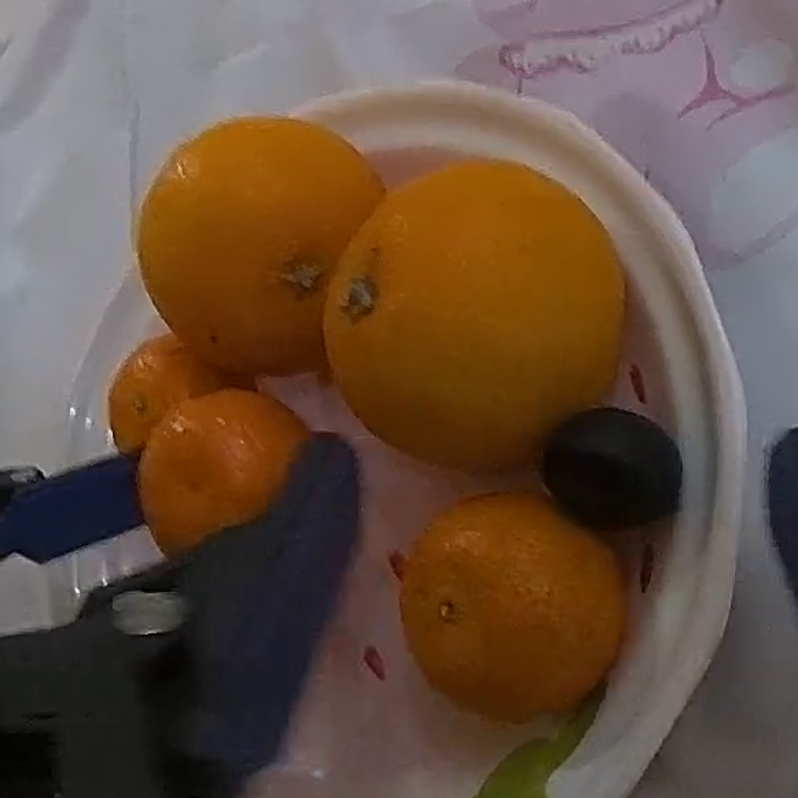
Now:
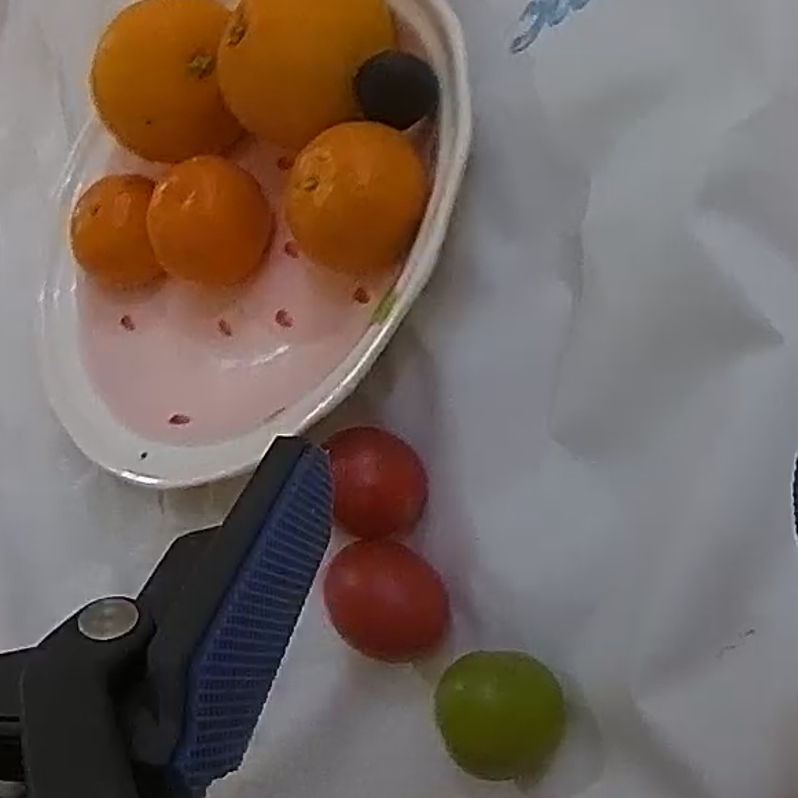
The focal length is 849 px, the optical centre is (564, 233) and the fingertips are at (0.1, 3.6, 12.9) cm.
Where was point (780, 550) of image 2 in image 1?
out of view
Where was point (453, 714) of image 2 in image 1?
out of view
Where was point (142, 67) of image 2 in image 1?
[211, 254]
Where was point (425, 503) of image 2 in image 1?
out of view
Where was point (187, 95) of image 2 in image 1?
[273, 317]
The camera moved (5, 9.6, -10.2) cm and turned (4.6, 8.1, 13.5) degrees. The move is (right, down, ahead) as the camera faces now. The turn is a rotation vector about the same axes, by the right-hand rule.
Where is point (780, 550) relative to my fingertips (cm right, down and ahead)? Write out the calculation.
Match in image 1: out of view, so can't triangulate
Depth by eye ≈ 16.8 cm
Right of the camera ≈ 4.6 cm
Down from the camera ≈ 6.8 cm
From the fingertips = (right, down, depth) - fingertips = (4.6, 6.8, 16.8) - (0.1, 3.6, 12.9) = (4.5, 3.2, 3.9) cm
Would closing now pinch that exact spot? no
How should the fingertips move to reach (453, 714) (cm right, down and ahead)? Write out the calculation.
Match in image 1: out of view, so can't triangulate
Depth by eye ≈ 17.4 cm
Right of the camera ≈ -2.6 cm
Down from the camera ≈ 11.2 cm
From the fingertips = (right, down, depth) - fingertips = (-2.6, 11.2, 17.4) - (0.1, 3.6, 12.9) = (-2.7, 7.6, 4.5) cm
Would closing now pinch that exact spot? no
